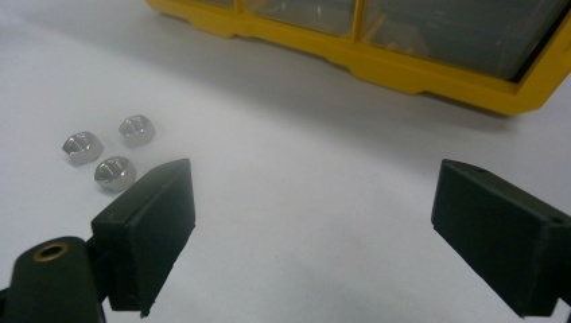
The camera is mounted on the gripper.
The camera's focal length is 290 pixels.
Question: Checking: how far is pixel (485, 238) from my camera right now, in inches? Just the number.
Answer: 3.0

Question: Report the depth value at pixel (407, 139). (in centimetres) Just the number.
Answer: 20.9

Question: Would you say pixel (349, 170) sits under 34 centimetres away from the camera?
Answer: Yep.

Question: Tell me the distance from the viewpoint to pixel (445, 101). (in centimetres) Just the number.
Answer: 23.0

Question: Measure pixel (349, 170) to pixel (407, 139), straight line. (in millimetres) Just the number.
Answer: 52

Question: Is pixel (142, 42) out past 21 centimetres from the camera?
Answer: Yep.

